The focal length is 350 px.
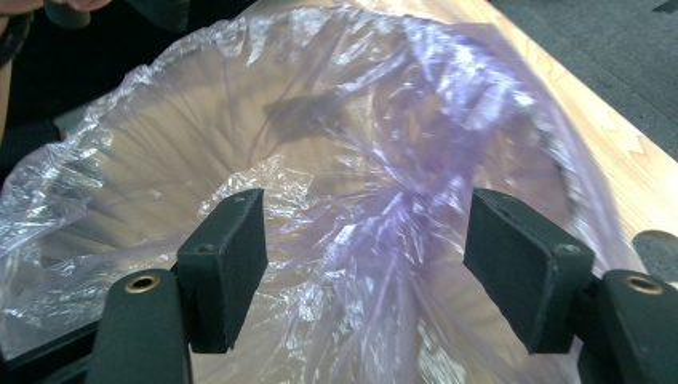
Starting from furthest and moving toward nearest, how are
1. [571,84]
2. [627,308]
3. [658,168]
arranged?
[571,84]
[658,168]
[627,308]

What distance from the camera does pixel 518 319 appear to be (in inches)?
3.13

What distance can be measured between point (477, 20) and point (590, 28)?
108.5cm

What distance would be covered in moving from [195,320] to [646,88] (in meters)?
1.485

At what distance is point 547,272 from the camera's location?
6.9cm

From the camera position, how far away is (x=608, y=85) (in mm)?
1122

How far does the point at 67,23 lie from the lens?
224 millimetres

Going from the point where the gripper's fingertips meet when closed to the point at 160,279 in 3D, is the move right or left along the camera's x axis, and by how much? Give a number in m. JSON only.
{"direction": "left", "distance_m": 0.043}

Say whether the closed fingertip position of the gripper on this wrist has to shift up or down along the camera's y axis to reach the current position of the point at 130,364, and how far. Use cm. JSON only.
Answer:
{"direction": "down", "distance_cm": 1.7}

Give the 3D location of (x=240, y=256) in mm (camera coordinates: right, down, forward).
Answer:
(-23, 15, 81)

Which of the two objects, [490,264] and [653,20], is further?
[653,20]

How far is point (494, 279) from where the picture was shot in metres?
0.090

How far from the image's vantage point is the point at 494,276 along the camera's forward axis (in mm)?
90

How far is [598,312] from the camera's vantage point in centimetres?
6.2

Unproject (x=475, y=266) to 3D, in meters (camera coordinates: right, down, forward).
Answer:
(0.041, 0.023, 0.104)

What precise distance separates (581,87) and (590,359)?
17.78 inches

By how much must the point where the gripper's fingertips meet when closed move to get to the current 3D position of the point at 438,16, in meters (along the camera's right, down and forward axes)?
(0.137, -0.259, 0.387)

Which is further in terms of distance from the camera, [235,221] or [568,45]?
[568,45]

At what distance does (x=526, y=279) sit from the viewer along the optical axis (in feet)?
0.249

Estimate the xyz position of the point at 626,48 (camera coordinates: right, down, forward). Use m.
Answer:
(0.977, -0.485, 1.171)

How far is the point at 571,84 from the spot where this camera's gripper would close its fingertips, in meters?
0.430

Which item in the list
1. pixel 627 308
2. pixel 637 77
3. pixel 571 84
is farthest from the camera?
pixel 637 77

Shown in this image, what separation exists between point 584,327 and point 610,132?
415mm

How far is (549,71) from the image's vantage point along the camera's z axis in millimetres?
428

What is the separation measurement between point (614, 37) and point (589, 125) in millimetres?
1149

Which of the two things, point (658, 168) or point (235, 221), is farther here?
point (658, 168)
